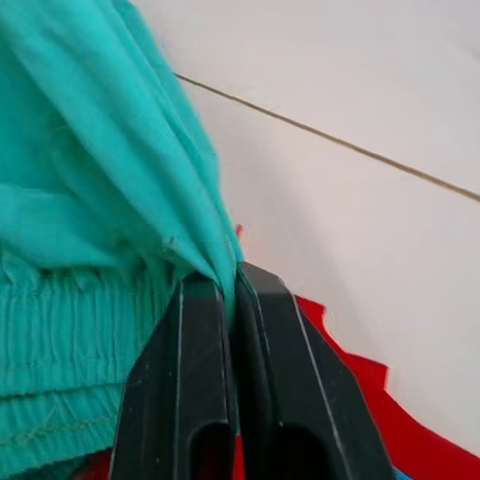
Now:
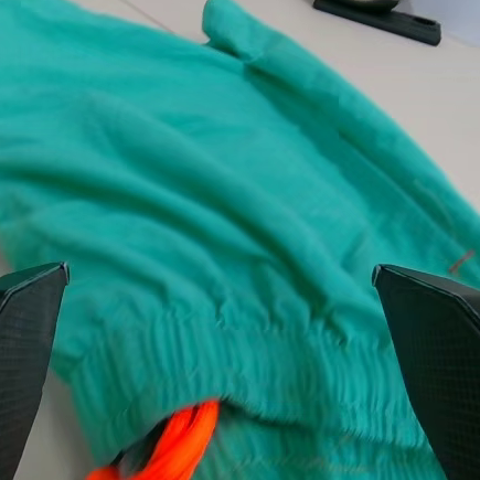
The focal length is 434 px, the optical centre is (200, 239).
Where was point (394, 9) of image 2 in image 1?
out of view
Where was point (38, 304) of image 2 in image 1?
on the gripper
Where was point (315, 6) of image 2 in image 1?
out of view
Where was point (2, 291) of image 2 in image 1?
on the gripper
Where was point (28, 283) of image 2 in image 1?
on the gripper
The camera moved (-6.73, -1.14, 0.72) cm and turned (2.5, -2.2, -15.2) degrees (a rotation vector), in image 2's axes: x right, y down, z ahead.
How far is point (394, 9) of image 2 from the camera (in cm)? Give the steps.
Match in image 1: out of view, so can't triangulate
Depth ≈ 60.4 cm
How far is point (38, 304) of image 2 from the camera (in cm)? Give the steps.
Match in image 1: it moves with the camera, so can't triangulate
Depth ≈ 8.5 cm
